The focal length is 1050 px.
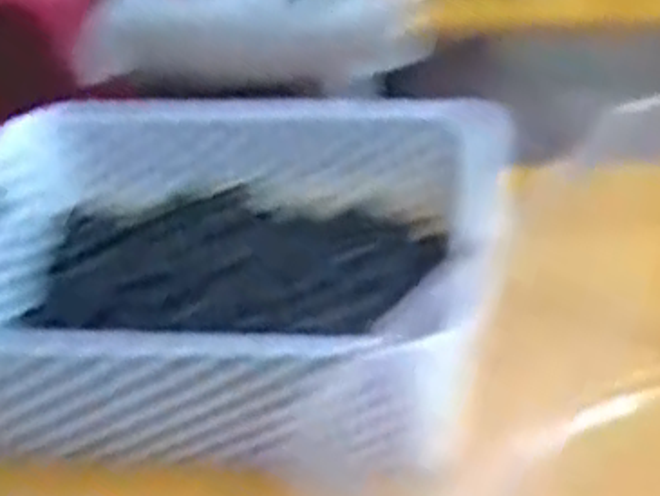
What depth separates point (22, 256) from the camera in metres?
0.67

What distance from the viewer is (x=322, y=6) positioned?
100.4 centimetres

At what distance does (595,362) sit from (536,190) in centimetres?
11.8

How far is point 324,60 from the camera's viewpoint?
102.4cm

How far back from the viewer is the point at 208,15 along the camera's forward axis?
42.14 inches

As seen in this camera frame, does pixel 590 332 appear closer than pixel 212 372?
No

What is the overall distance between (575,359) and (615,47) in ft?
2.54

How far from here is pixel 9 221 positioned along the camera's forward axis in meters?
0.66

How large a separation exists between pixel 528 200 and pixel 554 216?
2.1 centimetres

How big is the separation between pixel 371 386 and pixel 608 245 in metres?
0.21

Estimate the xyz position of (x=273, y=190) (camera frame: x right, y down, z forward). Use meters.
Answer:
(-0.036, -0.037, 0.682)

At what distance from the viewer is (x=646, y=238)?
2.105ft

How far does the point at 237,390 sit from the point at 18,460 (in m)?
0.14

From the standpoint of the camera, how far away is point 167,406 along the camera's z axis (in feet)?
1.77

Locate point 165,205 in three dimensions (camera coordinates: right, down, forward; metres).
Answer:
(-0.105, -0.028, 0.691)

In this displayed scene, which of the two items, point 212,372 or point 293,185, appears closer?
point 212,372

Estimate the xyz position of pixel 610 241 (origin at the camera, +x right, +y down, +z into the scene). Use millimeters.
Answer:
(176, -4, 643)

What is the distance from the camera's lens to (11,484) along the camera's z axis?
0.57 meters

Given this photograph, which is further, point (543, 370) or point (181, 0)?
point (181, 0)

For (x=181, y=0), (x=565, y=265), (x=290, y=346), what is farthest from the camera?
(x=181, y=0)

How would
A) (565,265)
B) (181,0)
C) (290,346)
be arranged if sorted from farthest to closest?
(181,0), (565,265), (290,346)

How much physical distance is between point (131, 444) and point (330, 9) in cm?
55.7

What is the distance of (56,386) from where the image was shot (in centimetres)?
55.3
